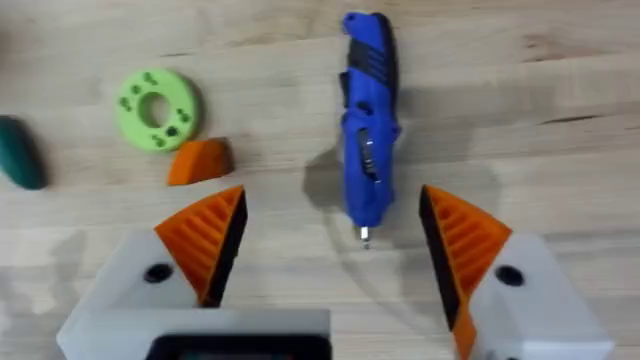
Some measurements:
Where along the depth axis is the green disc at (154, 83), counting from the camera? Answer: The camera is 38.6 cm from the green disc at (154, 83).
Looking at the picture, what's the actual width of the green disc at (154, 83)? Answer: Approximately 8.8 cm.
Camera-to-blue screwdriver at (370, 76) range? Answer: Roughly 33.7 cm from the viewpoint.
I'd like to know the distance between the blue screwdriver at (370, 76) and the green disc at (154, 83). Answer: Estimated: 22.7 cm.
